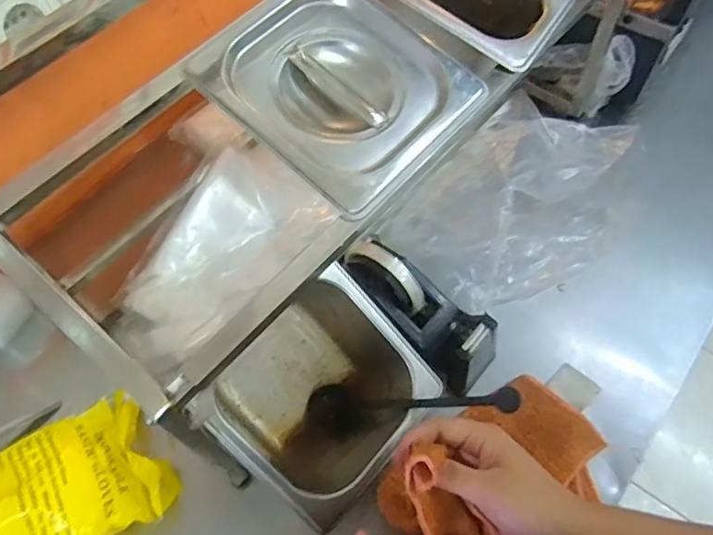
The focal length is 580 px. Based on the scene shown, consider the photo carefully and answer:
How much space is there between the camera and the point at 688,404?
1419mm

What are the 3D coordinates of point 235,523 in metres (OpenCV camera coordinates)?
(-0.109, 0.229, 0.512)

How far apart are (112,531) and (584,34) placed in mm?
705

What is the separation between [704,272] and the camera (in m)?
0.638

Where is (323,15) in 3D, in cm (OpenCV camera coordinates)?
(-2.6, -20.1, 45.8)

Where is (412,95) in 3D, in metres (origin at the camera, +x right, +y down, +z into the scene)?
(0.042, -0.133, 0.446)

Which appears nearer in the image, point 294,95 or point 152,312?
point 294,95

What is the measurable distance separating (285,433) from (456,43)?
1.230ft

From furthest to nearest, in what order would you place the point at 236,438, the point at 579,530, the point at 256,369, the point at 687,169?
the point at 687,169 → the point at 256,369 → the point at 236,438 → the point at 579,530

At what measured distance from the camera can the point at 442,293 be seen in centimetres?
57.5

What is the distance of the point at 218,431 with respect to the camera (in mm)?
427

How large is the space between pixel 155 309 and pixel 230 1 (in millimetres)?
406

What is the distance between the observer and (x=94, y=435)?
0.539 meters

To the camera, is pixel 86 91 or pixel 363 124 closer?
pixel 363 124

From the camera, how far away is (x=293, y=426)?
21.53 inches

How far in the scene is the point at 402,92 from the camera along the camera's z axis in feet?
1.467

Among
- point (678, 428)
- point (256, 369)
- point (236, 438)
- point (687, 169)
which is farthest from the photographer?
point (678, 428)

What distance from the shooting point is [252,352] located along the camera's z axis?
53.7 cm

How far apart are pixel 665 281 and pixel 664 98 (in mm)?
264

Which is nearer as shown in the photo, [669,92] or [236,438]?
[236,438]

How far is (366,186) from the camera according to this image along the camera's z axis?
0.408 m

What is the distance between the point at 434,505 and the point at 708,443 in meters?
1.314

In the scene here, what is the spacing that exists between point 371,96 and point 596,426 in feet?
1.194
